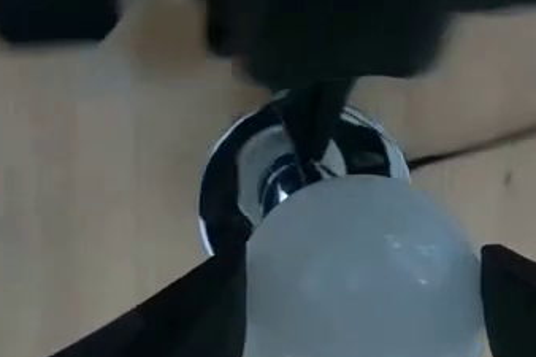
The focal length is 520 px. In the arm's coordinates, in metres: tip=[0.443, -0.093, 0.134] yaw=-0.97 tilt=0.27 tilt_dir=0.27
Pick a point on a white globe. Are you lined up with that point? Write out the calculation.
White globe: at (367, 302)
Spot straight below the gripper: (360, 261)
Error right in the image ≈ 0.000 m
Error up in the image ≈ -0.006 m
Image right, in the arm's axes = (cos(yaw), sin(yaw)) = (cos(-0.97), sin(-0.97)) = (0.565, -0.825)
Image up, in the arm's axes = (-sin(yaw), cos(yaw)) = (0.825, 0.565)
Move = error right × image right + error up × image up = 0.000 × (0.565, -0.825) + (-0.006) × (0.825, 0.565) = (-0.005, -0.003) m
Goal = tip + move = (0.443, -0.093) + (-0.005, -0.003) = (0.438, -0.096) m
Length of the move = √((-0.005)² + (-0.003)²) = 0.006 m
Lined up (within 0.02 m)? 0.006 < 0.02, so yes
